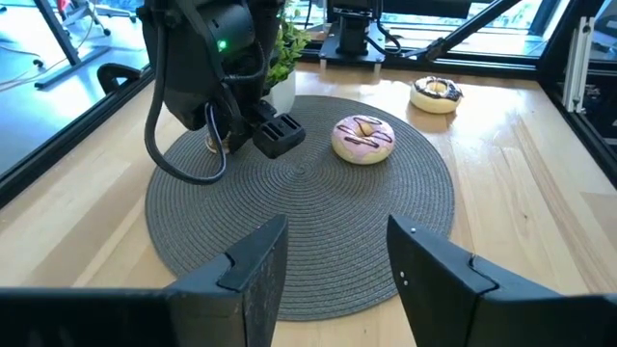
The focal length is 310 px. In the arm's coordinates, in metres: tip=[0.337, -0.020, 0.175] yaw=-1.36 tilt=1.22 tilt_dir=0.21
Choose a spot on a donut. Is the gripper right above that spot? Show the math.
Donut: pixel (362, 134)
Spot straight below the gripper: below the picture
Gap right in the picture ≈ 0.058 m
Gap up in the picture ≈ 0.279 m
Picture right, in the arm's axes = (cos(yaw), sin(yaw)) = (cos(-1.36), sin(-1.36)) = (0.209, -0.978)
Picture up, in the arm's axes = (-sin(yaw), cos(yaw)) = (0.978, 0.209)
Move = gap right * picture right + gap up * picture up = 0.058 * (0.209, -0.978) + 0.279 * (0.978, 0.209) = (0.285, 0.002) m
Target = tip + move = (0.337, -0.020) + (0.285, 0.002) = (0.622, -0.018) m
Distance to move = sqrt(0.285^2 + 0.002^2) = 0.285 m
Lined up (within 0.02 m)? 0.285 >= 0.02, so no
